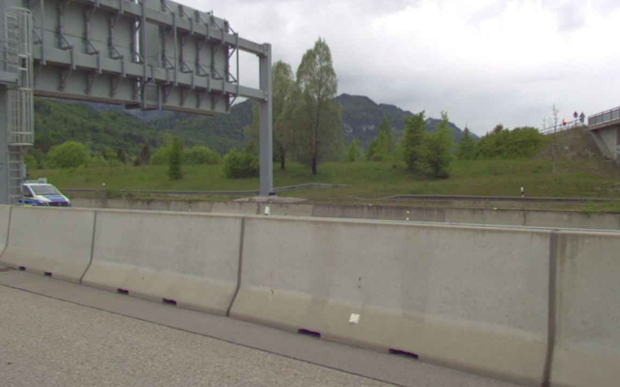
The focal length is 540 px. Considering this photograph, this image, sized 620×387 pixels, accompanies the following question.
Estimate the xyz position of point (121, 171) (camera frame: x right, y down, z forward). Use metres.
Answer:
(-27.75, -3.18, 79.23)

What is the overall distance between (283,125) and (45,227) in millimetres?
49678

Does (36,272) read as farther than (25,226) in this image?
No

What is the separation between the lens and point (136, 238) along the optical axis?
7766 millimetres

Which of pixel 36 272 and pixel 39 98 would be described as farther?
pixel 39 98

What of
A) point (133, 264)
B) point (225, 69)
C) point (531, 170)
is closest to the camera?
point (133, 264)

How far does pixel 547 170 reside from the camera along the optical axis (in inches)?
2204

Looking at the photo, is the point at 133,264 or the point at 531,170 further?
the point at 531,170

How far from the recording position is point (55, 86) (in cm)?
2009

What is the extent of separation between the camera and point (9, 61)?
1776 centimetres

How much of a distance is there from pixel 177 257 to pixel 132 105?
18990 millimetres

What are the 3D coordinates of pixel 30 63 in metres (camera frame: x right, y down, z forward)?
(-9.53, -4.33, 18.22)

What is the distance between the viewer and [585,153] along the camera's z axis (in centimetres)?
5958

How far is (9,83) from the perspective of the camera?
665 inches

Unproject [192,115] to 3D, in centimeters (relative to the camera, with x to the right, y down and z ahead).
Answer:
(-613, -396, 2798)

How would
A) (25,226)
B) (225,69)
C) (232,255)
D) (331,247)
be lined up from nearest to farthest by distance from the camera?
(331,247), (232,255), (25,226), (225,69)

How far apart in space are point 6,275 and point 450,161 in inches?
1938

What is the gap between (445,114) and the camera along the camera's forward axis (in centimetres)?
6851

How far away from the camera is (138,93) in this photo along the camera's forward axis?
81.0 feet

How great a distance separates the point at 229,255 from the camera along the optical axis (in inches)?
253

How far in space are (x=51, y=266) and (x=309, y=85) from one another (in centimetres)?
5011

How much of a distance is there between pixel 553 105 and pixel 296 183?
25823 mm

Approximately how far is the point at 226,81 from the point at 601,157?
4726cm
